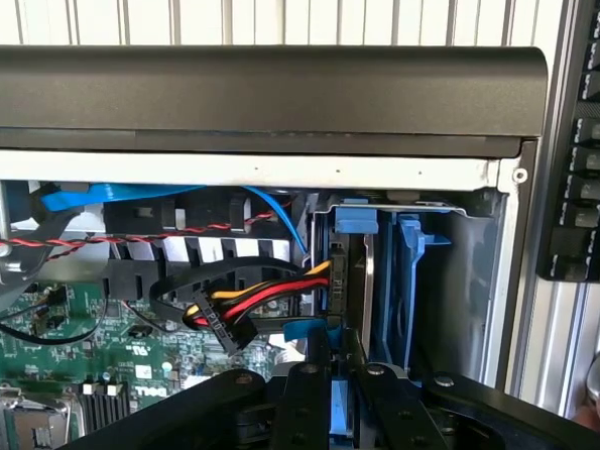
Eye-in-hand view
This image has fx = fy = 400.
**Looking at this photo, is the keyboard at 596,135 or the disk at 353,286 farther from where the picture was taken?**
keyboard

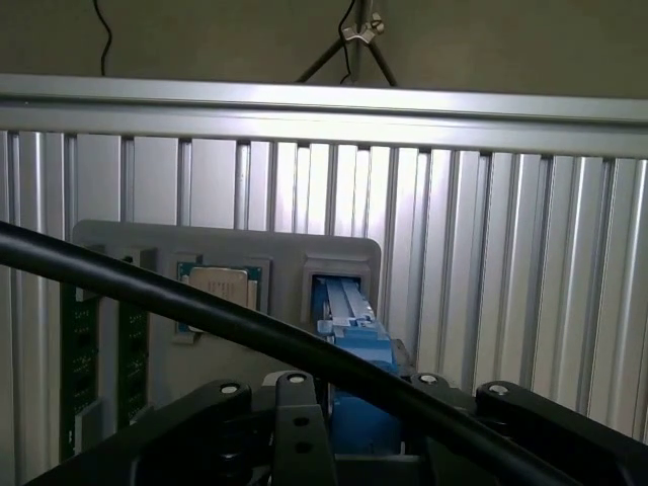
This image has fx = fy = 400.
**Looking at this photo, is the surface at 251,47 or the surface at 57,161 farther from where the picture was taken?**
surface at 251,47

